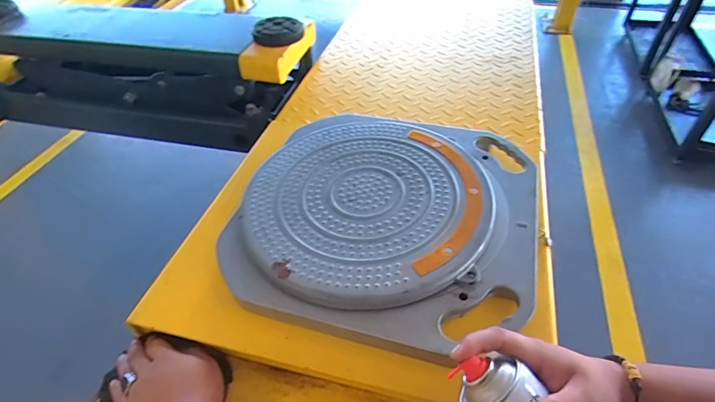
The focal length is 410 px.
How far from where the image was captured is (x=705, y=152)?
1.977 m

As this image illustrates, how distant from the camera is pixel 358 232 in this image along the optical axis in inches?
19.97

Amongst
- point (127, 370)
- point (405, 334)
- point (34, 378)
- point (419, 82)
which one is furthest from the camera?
point (34, 378)

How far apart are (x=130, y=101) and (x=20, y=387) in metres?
1.141

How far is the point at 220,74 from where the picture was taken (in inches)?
36.24

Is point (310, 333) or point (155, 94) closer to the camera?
point (310, 333)

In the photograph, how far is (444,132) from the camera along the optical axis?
65.5cm

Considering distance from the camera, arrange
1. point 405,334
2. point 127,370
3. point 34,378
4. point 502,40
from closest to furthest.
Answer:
point 405,334, point 127,370, point 502,40, point 34,378

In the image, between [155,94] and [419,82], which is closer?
[419,82]

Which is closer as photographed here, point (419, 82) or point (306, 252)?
point (306, 252)

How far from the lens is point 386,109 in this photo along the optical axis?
78.9cm

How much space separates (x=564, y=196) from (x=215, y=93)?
5.630ft

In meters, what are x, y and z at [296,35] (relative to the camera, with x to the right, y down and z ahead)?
(-0.131, -0.356, 0.883)

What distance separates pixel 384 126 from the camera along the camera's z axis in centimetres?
66.0

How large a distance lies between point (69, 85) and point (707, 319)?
243.7 centimetres

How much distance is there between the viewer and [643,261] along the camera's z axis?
1854 mm

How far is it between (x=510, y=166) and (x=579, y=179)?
1.717 meters

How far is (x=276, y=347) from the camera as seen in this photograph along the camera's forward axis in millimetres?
465

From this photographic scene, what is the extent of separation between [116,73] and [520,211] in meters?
0.992

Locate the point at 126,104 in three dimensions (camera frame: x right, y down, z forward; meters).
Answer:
(-0.576, -0.242, 1.022)

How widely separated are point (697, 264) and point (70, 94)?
7.972 ft

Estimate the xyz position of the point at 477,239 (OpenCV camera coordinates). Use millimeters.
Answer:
(145, 46, 494)

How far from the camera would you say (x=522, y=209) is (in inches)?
21.66
